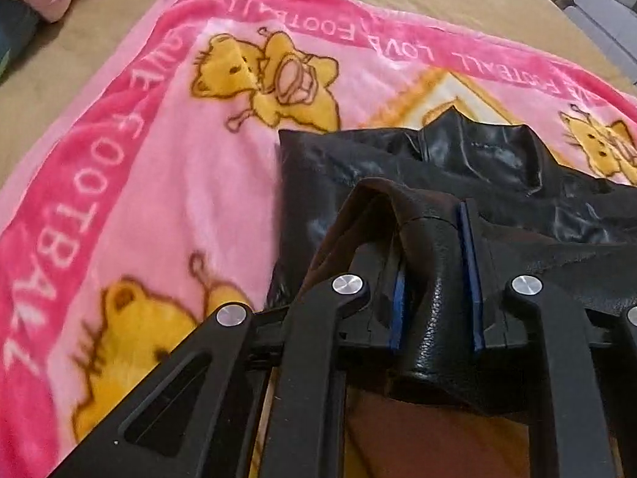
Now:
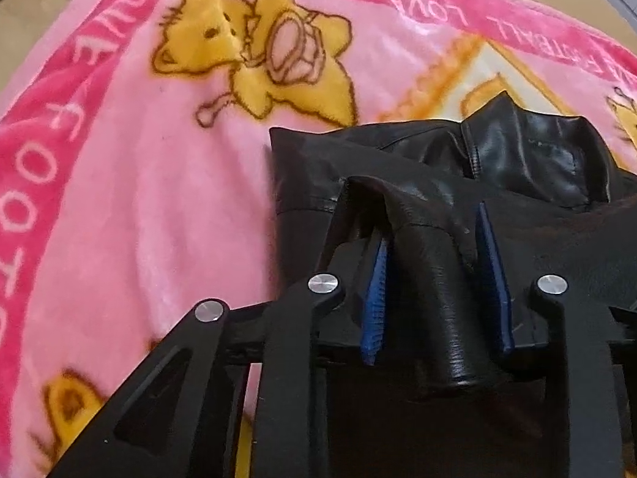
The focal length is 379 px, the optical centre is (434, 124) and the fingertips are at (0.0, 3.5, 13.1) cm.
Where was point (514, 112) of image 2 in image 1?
[459, 121]
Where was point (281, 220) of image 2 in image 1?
[286, 183]
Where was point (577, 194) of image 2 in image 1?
[518, 184]
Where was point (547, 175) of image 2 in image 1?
[491, 169]
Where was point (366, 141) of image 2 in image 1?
[344, 138]
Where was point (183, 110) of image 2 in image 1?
[216, 120]
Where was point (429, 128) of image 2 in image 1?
[392, 132]
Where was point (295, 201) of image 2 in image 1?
[295, 165]
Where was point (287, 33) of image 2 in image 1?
[289, 70]
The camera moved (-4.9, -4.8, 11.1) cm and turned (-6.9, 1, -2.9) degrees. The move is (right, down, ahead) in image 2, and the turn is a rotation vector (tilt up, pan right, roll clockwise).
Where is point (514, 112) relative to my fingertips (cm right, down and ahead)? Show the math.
Match in image 1: (459, 121)
Lens distortion: small
Corrected for the turn = (459, 121) rotated by (6.9, -1, 2.9) degrees = (454, 76)
Shift in x = 454 − 514 = -60 px
Pixels from centre = 454 − 434 = 20 px
Depth = (focal length × move right − pixels from centre × move ahead) ÷ shift = (379 × (-4.9) − 20 × 11.1) ÷ (-60) = (-1857.1 − 222) ÷ (-60) = -2079.1 ÷ (-60) = 34.7 cm
Right of the camera ≈ 7.5 cm
Down from the camera ≈ -1.1 cm
Offset = (right, down, depth) − fingertips = (7.5, -1.1, 34.7) − (0.0, 3.5, 13.1) = (7.5, -4.6, 21.6) cm
Between the fingers? no
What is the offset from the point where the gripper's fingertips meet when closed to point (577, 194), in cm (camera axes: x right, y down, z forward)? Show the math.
Match in image 1: (518, 184)
Lens distortion: too large to triangulate
Estimated depth ≈ 33.0 cm
Right of the camera ≈ 13.3 cm
Down from the camera ≈ 6.5 cm
Offset = (right, down, depth) − fingertips = (13.3, 6.5, 33.0) − (0.0, 3.5, 13.1) = (13.3, 3.0, 19.9) cm
Between the fingers? no
